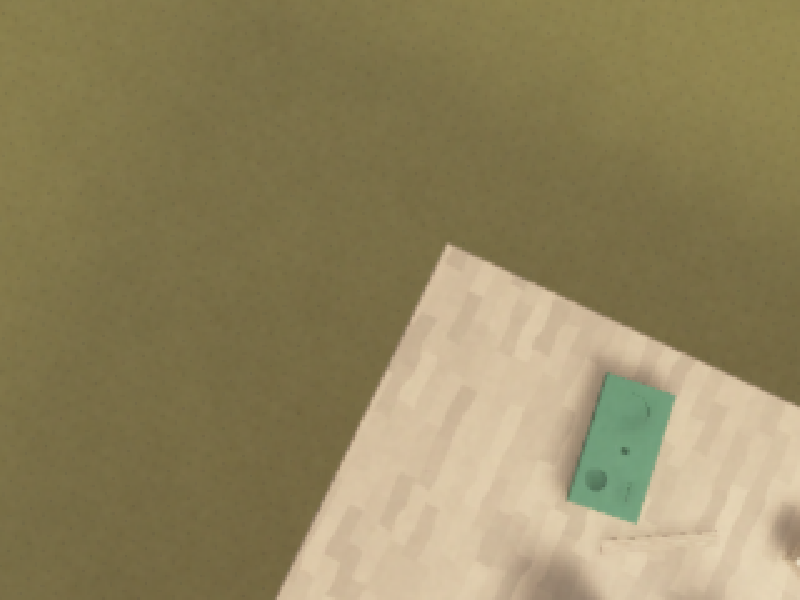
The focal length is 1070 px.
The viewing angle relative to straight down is 9 degrees.
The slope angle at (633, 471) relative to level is 1 degree.
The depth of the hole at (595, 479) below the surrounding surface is 7 mm.
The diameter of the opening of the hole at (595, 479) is 20 mm.
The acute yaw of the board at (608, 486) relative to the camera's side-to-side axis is 71 degrees.
